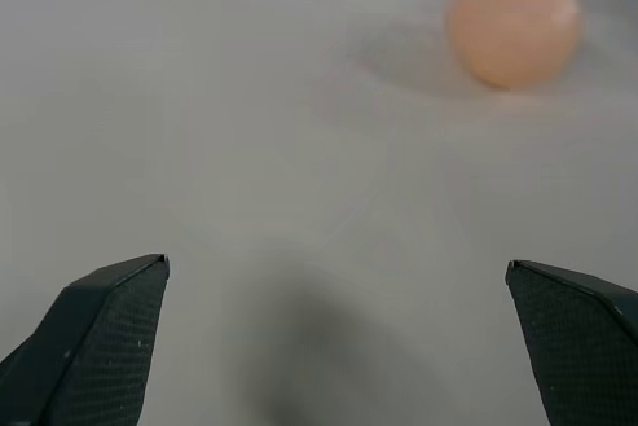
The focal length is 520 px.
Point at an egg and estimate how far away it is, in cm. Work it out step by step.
Pixel: (511, 22)
Endpoints: (445, 25), (581, 25)
Apparent size = 581 - 445 = 136 px
Actual size ≈ 4.7 cm
Distance from the camera = focal length × actual size / apparent size = 520 × 4.7 / 136 = 18.0 cm
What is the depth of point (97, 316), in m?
0.07
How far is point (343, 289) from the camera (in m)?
0.14
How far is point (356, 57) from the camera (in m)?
0.20
